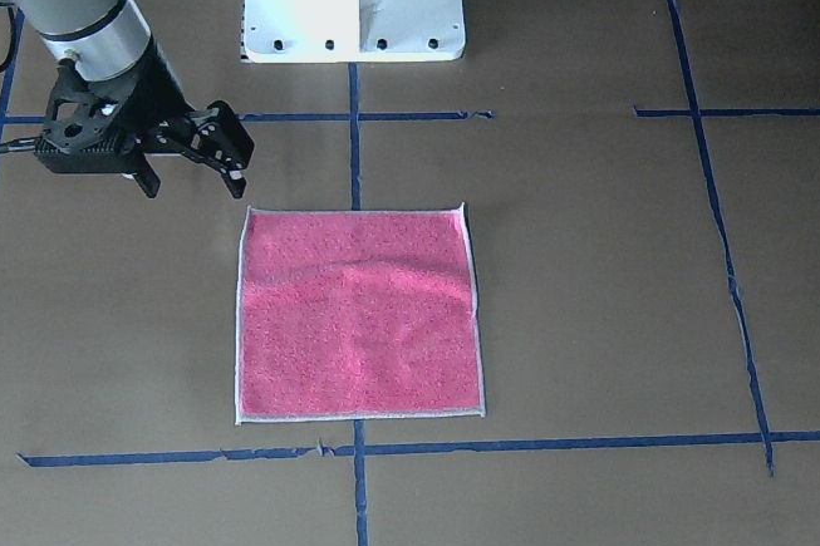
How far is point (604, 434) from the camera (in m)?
0.851
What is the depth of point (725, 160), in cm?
100.0
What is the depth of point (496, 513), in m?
0.816
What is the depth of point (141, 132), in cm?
72.0
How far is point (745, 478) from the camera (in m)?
0.841
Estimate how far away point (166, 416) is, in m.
0.841
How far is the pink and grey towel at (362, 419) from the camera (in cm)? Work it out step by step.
Endpoints: (237, 424), (486, 414)
Actual size ≈ 24.3 cm
Size in the image = √((486 − 237)² + (424 − 414)²) = 249 px
Focal length ≈ 870 px
Distance = focal length × actual size ÷ size in the image = 870 × 24.3 ÷ 249 = 84.9 cm
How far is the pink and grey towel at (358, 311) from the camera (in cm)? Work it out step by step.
Endpoints: (238, 315), (477, 307)
Actual size ≈ 24.6 cm
Size in the image = √((477 − 238)² + (315 − 307)²) = 239 px
Distance = focal length × actual size ÷ size in the image = 870 × 24.6 ÷ 239 = 89.5 cm
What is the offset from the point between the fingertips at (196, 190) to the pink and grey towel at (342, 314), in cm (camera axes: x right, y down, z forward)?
13.7, 11.9, 4.6
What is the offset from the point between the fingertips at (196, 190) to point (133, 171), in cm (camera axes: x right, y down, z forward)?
-5.0, -1.2, -3.2
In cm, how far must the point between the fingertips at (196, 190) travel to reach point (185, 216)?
9.9
